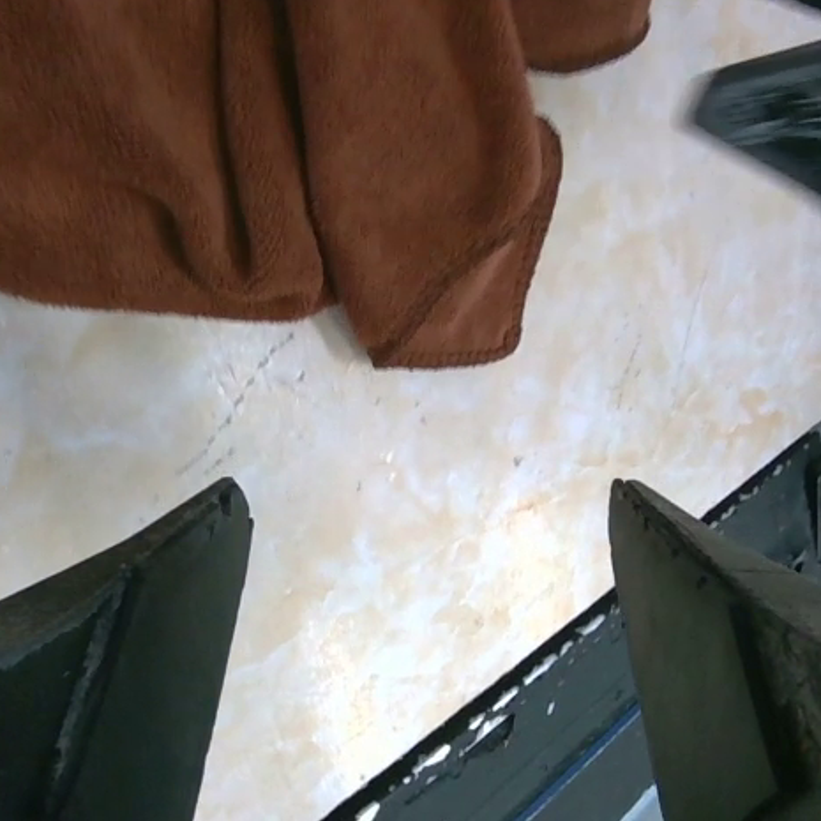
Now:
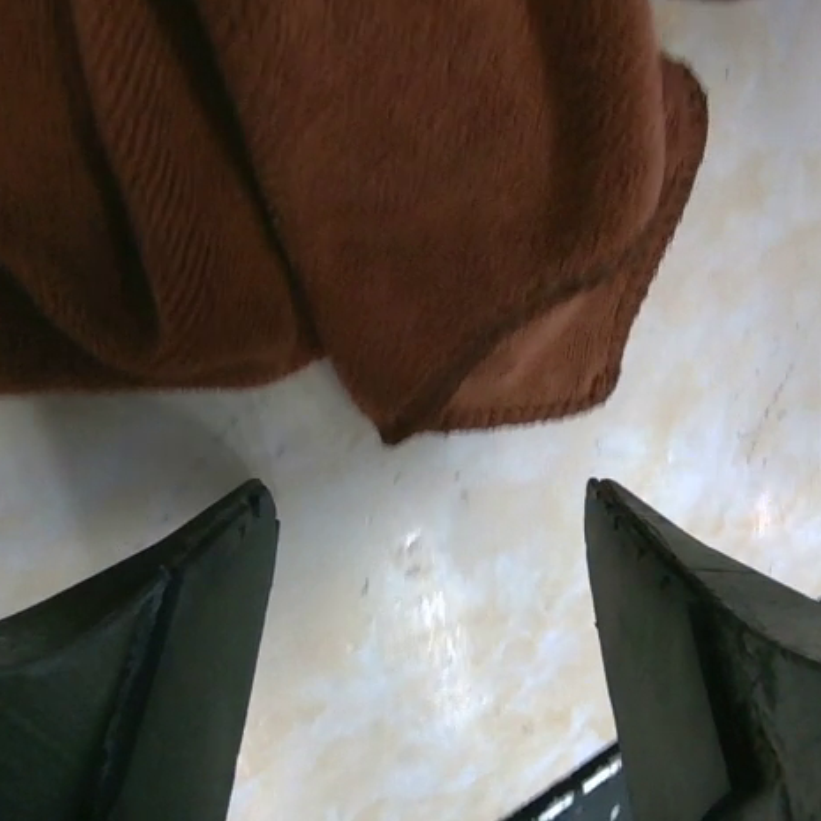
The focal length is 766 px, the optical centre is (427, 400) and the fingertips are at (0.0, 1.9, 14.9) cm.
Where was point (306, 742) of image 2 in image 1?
[321, 616]
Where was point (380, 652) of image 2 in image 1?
[371, 543]
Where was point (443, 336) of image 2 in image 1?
[413, 283]
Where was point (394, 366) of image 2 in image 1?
[383, 304]
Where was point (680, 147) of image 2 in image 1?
[547, 167]
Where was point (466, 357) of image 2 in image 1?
[427, 299]
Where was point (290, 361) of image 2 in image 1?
[318, 299]
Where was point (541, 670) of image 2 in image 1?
[484, 570]
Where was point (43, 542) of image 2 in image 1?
[152, 432]
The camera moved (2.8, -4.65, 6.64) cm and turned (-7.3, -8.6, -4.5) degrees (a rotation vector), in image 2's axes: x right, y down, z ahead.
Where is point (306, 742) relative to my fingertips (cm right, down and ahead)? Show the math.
In image 1: (321, 616)
Lens distortion: small
Corrected for the turn = (321, 616) rotated by (7.3, 8.6, 4.5) degrees = (426, 508)
Disparity in y = 508 - 742 = -234 px
Pixels from centre = 508 - 400 = 108 px
Depth = (focal length * move down - pixels from centre * move ahead) / disparity = (766 * (-4.65) - 108 * 6.64) / (-234) = (-3561.9 - 717.12) / (-234) = -4279.02 / (-234) = 18.3 cm
Right of the camera = (x - centre x) * depth / focal length = (306 - 427) * 18.3 / 766 = -2.9 cm
Down from the camera = (y - centre y) * depth / focal length = (742 - 400) * 18.3 / 766 = 8.2 cm
Offset = (right, down, depth) - fingertips = (-2.9, 8.2, 18.3) - (0.0, 1.9, 14.9) = (-2.9, 6.3, 3.4) cm
Between the fingers? no
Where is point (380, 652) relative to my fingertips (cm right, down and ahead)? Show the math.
In image 1: (371, 543)
Lens distortion: small
Corrected for the turn = (371, 543) rotated by (7.3, 8.6, 4.5) degrees = (479, 443)
Disparity in y = 443 - 652 = -209 px
Pixels from centre = 443 - 400 = 43 px
Depth = (focal length * move down - pixels from centre * move ahead) / disparity = (766 * (-4.65) - 43 * 6.64) / (-209) = (-3561.9 - 285.52) / (-209) = -3847.42 / (-209) = 18.4 cm
Right of the camera = (x - centre x) * depth / focal length = (380 - 427) * 18.4 / 766 = -1.1 cm
Down from the camera = (y - centre y) * depth / focal length = (652 - 400) * 18.4 / 766 = 6.1 cm
Offset = (right, down, depth) - fingertips = (-1.1, 6.1, 18.4) - (0.0, 1.9, 14.9) = (-1.1, 4.2, 3.5) cm
Between the fingers? no
